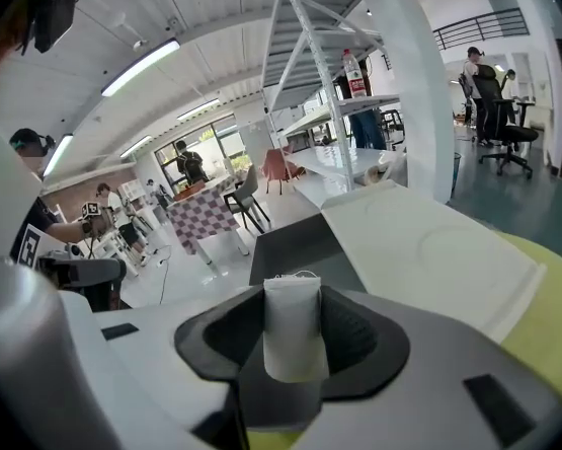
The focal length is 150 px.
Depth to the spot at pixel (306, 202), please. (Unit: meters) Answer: approx. 2.283 meters
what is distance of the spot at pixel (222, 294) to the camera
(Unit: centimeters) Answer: approx. 126.5 centimeters
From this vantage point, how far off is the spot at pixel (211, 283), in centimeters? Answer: approx. 143.1 centimeters
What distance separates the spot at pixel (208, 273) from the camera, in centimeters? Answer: approx. 159.0 centimeters
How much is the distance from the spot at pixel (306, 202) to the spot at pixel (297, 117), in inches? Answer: approx. 181.3 inches
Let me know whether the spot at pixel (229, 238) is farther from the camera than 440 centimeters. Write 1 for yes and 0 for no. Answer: 0
